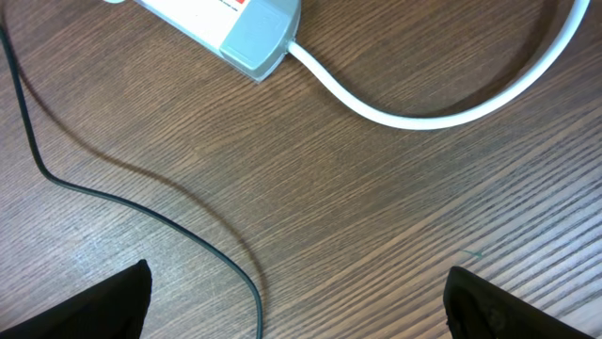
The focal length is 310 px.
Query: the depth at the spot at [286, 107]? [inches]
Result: About 8.7 in.
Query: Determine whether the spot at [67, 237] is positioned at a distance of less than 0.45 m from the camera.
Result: Yes.
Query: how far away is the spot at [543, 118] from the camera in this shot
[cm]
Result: About 20.6 cm.
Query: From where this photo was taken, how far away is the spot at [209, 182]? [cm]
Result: About 22.4 cm.
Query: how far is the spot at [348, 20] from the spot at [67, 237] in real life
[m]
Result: About 0.267 m.
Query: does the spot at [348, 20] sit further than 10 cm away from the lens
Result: Yes.
